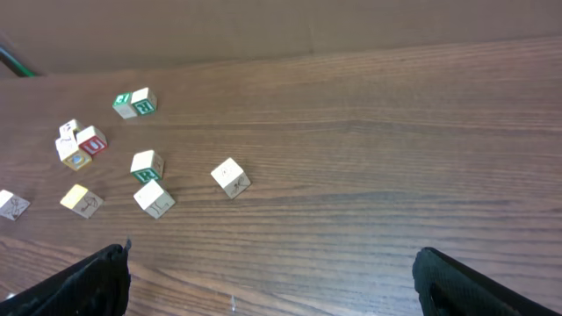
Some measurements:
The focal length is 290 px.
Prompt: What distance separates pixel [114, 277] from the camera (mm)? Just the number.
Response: 87

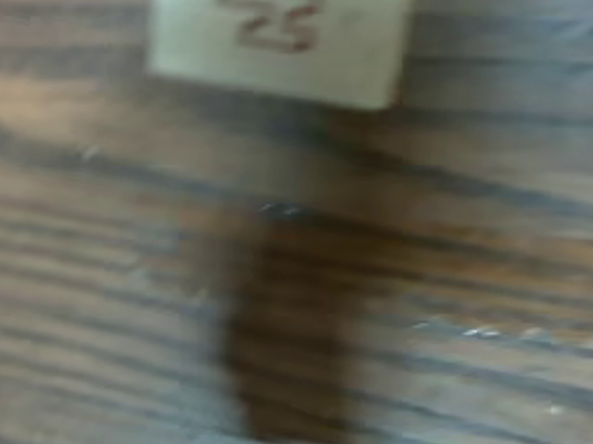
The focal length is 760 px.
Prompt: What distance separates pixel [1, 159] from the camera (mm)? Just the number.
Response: 135

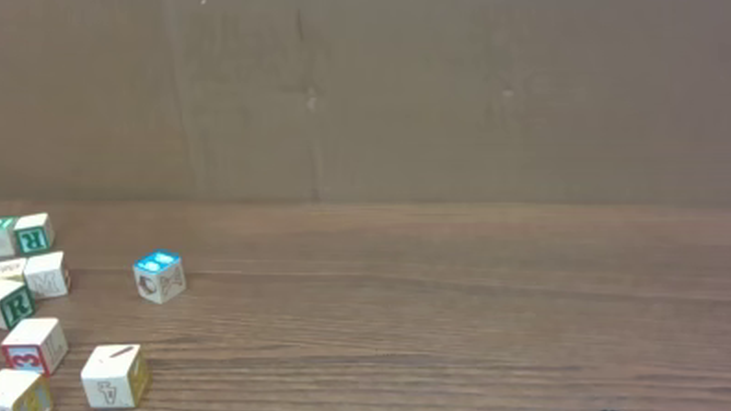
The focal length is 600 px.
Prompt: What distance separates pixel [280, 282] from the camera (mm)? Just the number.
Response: 500

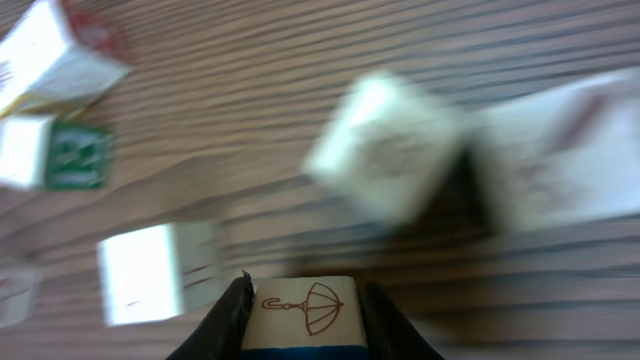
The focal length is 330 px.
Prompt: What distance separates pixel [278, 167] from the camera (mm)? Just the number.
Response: 127

